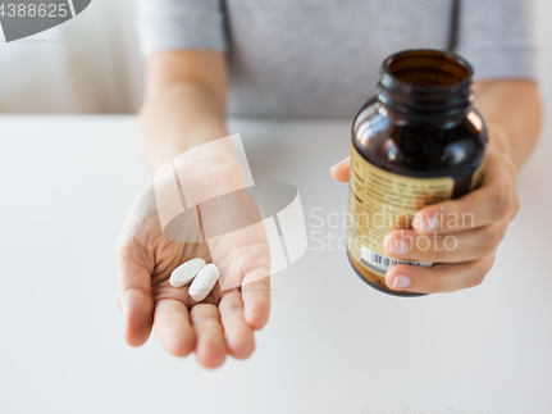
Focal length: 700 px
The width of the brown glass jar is 7.3 centimetres.
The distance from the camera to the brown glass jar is 37.1 centimetres.
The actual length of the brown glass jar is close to 13.0 centimetres.
